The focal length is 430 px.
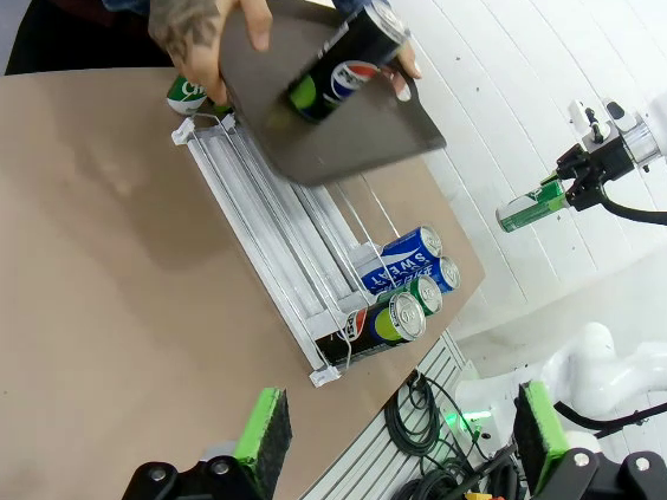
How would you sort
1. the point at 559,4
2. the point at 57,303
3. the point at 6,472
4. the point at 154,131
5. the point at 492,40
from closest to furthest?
the point at 6,472 < the point at 57,303 < the point at 154,131 < the point at 559,4 < the point at 492,40

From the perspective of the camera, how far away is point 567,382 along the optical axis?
2.522ft

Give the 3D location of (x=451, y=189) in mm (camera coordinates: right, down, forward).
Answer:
(577, -299, 2041)

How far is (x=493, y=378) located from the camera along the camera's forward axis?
0.941m

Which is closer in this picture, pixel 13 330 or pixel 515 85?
pixel 13 330

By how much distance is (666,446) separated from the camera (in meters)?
1.511

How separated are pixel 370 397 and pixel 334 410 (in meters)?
0.077

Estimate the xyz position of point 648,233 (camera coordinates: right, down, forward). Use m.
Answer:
(1.392, -0.084, 1.534)

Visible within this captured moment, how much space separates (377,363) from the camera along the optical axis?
617 millimetres

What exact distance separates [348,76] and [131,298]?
0.318 meters

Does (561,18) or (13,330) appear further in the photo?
(561,18)

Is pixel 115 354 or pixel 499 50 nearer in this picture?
pixel 115 354

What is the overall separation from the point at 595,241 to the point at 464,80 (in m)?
0.951

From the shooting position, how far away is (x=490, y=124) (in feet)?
5.974

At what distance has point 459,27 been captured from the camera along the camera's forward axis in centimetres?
173.9

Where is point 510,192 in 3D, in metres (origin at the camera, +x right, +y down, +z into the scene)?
(0.820, -0.273, 1.867)

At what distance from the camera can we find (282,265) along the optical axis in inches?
21.83

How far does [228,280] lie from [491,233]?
1.738 meters

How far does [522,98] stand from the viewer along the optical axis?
169.6cm

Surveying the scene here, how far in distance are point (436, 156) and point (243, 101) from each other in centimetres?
176.2

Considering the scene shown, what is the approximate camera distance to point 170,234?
0.463 metres

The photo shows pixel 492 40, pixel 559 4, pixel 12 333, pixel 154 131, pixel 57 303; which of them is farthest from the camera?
pixel 492 40
